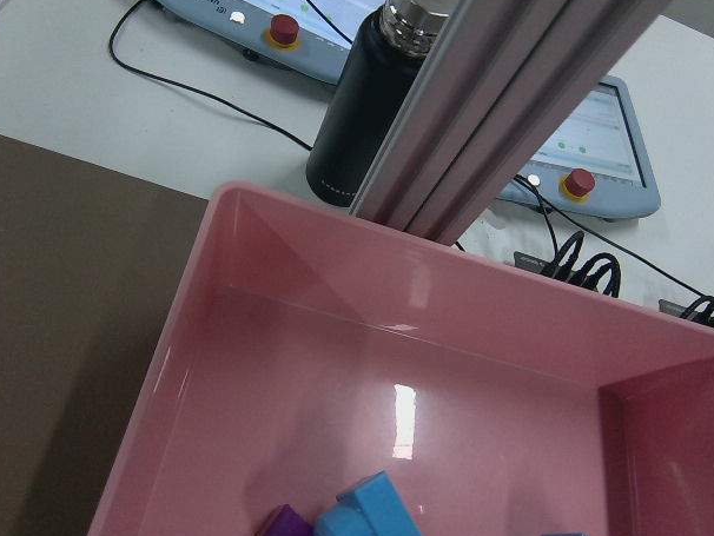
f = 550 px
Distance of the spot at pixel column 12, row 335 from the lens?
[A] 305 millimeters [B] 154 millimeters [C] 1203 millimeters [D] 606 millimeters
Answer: [A] 305 millimeters
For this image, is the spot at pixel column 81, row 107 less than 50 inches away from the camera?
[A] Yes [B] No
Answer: [A] Yes
